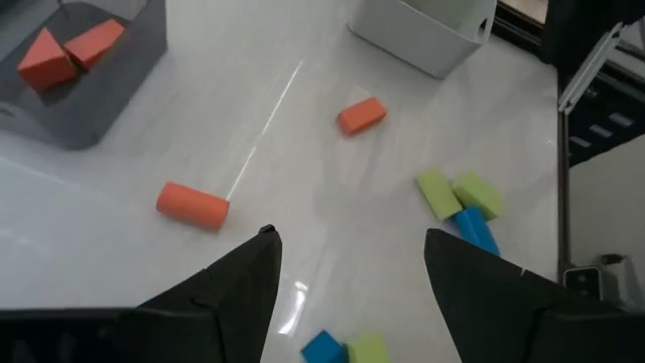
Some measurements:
1. distance from camera to the surface at (398, 98)? (Unit: mm) Format: JSON
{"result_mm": 457}
2. Work out how far the surface at (205, 210) is from the camera's viewpoint. (Unit: mm) Format: JSON
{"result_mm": 299}
3. Tell me the distance from the viewpoint to the surface at (33, 32). (Unit: mm) Format: JSON
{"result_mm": 349}
4. Camera distance of the surface at (543, 84)? (Unit: mm) Format: JSON
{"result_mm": 562}
5. What's the camera depth reading for the surface at (194, 151)? (Unit: mm) Format: JSON
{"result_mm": 348}
6. Checking: how far is the surface at (508, 122) from my camera right now? (Unit: mm) Format: JSON
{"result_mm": 499}
